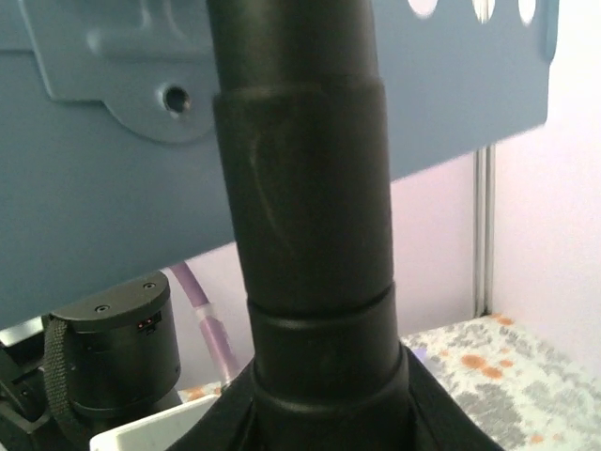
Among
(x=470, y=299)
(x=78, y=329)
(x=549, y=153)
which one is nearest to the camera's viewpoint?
(x=78, y=329)

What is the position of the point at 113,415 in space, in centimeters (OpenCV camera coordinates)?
(-9.5, 9.7, 21.1)

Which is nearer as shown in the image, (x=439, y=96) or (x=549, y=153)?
(x=439, y=96)

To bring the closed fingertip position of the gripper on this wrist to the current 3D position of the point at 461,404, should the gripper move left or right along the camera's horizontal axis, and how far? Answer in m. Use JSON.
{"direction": "right", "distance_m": 0.017}

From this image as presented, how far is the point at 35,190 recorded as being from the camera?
7.7 cm

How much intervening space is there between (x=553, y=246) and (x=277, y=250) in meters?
0.74

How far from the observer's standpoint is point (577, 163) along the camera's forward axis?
583mm

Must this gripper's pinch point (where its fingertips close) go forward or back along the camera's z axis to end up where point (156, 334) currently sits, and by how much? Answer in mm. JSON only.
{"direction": "forward", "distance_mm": 117}

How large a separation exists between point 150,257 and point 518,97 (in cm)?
15.1

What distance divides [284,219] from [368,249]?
0.01m

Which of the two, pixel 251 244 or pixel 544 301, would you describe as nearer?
pixel 251 244

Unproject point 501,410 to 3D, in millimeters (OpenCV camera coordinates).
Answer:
(299, 274, 572)

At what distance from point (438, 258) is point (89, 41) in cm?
82.8

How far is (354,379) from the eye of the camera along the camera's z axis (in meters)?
0.07

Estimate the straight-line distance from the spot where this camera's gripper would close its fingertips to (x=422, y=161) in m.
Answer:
0.08

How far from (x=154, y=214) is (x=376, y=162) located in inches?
2.02

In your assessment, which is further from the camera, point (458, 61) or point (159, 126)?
point (458, 61)

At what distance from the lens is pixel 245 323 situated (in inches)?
30.71

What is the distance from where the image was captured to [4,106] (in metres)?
0.07

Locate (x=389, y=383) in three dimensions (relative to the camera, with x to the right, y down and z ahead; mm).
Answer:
(15, 27, 69)

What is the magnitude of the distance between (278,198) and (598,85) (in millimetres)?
655

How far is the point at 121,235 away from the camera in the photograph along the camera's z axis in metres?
0.09

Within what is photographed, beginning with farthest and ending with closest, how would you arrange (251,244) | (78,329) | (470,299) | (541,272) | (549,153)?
1. (470,299)
2. (541,272)
3. (549,153)
4. (78,329)
5. (251,244)

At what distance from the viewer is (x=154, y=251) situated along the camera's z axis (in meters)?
0.09

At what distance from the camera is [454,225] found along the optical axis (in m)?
0.82

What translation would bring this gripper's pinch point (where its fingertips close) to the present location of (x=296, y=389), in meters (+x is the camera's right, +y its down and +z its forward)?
(-0.010, -0.008, -0.028)

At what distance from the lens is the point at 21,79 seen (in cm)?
7.4
